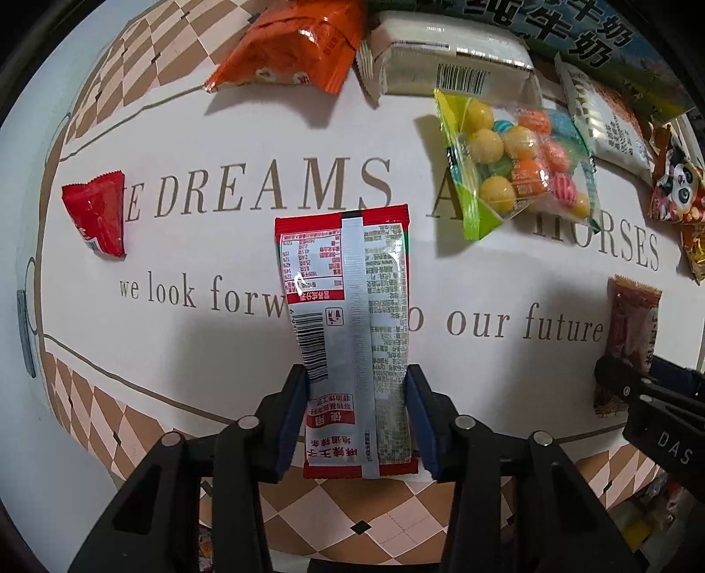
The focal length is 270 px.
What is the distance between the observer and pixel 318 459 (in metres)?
0.11

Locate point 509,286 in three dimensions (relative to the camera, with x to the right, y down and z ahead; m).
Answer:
(0.073, -0.006, 0.112)

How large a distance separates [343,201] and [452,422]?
3.83 inches

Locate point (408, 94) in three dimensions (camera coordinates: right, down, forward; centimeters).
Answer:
(2.8, -10.4, 10.7)

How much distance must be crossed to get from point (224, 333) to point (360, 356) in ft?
0.23

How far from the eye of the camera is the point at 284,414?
0.08 meters

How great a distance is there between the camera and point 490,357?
11.5cm

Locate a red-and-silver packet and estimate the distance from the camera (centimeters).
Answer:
[348, 318], 10.2 centimeters

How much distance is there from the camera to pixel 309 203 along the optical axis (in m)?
0.12

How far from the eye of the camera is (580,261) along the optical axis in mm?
107

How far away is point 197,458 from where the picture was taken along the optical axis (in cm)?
5.7

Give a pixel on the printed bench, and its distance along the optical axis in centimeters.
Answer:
[176,353], 12.6 centimeters

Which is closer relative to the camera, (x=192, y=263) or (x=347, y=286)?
(x=347, y=286)

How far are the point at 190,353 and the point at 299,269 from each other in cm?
8.3

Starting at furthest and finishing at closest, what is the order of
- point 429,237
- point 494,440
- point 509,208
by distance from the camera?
1. point 429,237
2. point 509,208
3. point 494,440

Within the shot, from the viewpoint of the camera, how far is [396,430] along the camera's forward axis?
0.11 metres

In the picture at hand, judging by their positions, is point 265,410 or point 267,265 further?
point 267,265

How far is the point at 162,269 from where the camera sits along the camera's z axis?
4.86 inches

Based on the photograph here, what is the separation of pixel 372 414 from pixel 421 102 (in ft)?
0.49
